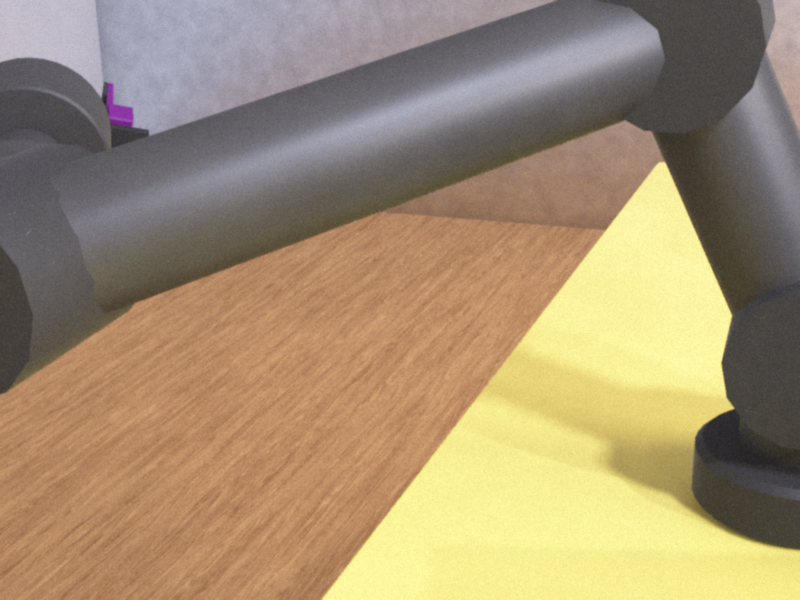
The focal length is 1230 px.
depth to the surface at (754, 252) = 61.7 centimetres
closer to camera (the surface at (756, 477) vs the surface at (530, 1)) = The surface at (756, 477)
the surface at (22, 420)–the surface at (20, 56) distance = 170.0 centimetres
distance between the surface at (755, 258) and the surface at (754, 252) = 0.3 centimetres
line length the surface at (756, 477) to the surface at (477, 551) = 15.1 centimetres
the surface at (477, 551) range from camera = 64.5 centimetres
